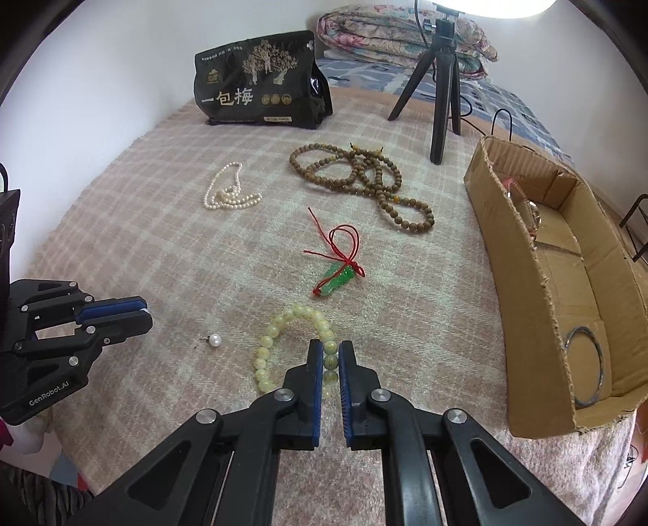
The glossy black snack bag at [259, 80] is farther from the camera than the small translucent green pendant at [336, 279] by 0.095 metres.
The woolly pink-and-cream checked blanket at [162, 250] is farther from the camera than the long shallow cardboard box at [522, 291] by 0.079 metres.
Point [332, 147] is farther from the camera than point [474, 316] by 0.104 metres.
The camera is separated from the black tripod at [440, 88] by 0.211 metres.
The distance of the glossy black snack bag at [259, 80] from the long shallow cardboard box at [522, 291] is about 0.400 metres.
